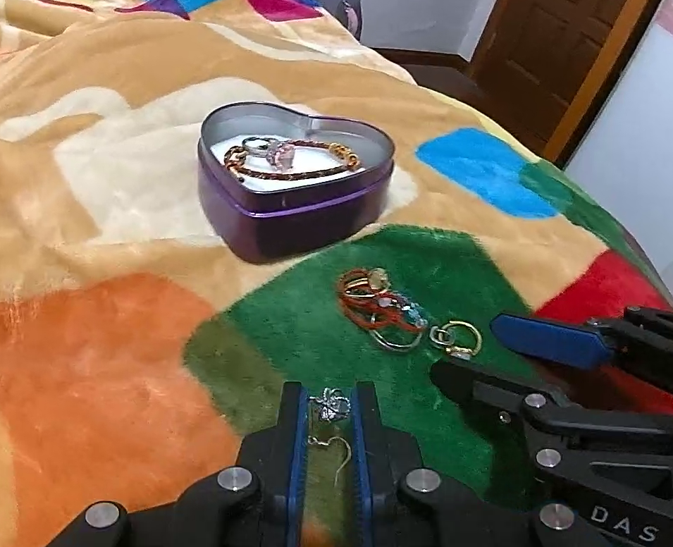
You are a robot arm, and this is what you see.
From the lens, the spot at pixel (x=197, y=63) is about 276 millimeters away.
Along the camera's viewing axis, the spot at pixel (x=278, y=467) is 83 millimeters out.
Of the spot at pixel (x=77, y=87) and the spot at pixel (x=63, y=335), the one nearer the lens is the spot at pixel (x=63, y=335).
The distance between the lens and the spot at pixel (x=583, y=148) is 1077 millimeters.
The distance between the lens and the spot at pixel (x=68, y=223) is 176 millimeters.
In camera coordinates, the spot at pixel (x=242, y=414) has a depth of 128 millimeters.
